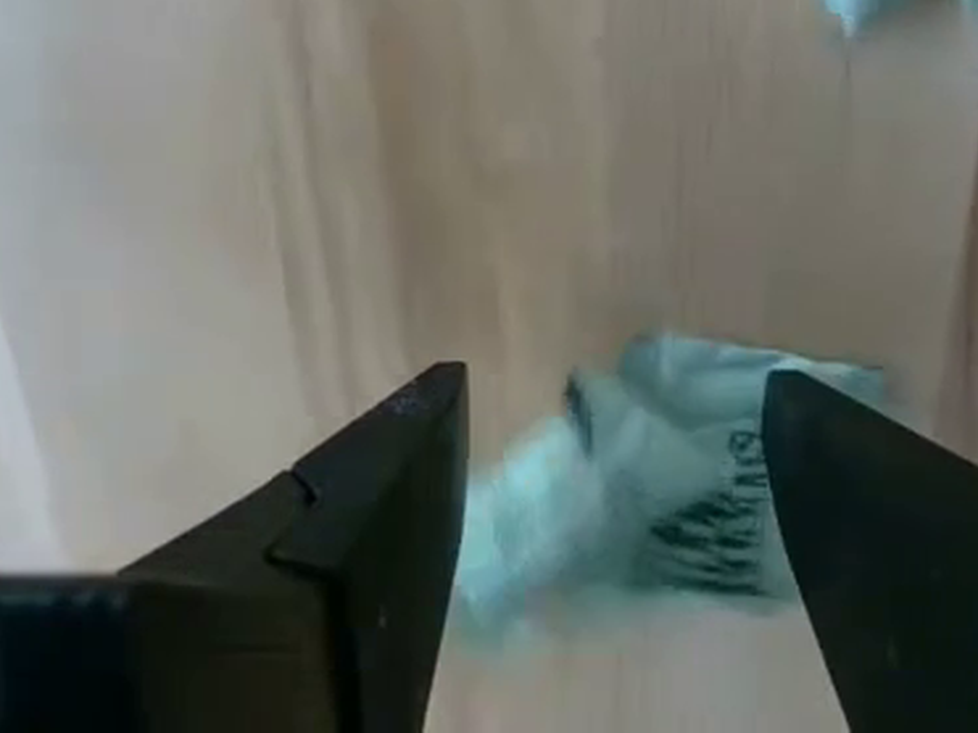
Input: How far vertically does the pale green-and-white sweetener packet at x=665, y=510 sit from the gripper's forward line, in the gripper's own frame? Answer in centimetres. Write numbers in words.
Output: down one centimetre
